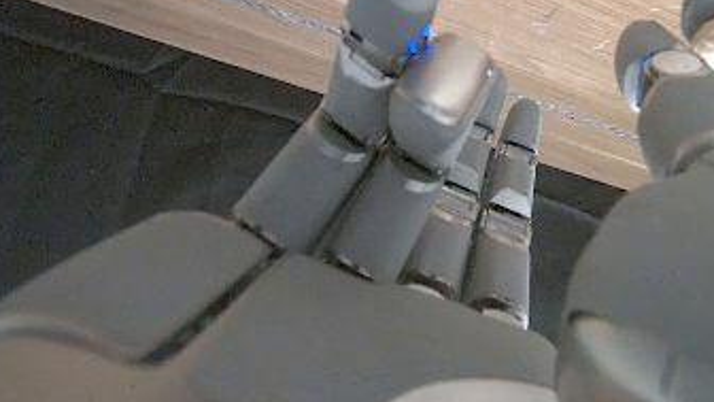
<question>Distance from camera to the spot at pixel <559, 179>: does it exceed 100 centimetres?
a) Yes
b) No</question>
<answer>b</answer>
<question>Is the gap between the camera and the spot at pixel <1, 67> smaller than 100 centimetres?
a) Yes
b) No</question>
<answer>a</answer>
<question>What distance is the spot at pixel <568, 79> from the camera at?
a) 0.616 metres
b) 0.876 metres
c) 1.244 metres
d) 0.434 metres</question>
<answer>d</answer>
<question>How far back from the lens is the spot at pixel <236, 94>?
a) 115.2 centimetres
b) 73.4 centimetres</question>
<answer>b</answer>
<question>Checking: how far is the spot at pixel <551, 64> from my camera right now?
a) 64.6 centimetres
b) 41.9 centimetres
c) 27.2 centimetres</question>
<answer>b</answer>
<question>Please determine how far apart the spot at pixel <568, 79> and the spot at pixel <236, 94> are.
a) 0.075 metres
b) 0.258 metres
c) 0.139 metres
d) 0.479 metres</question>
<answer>d</answer>
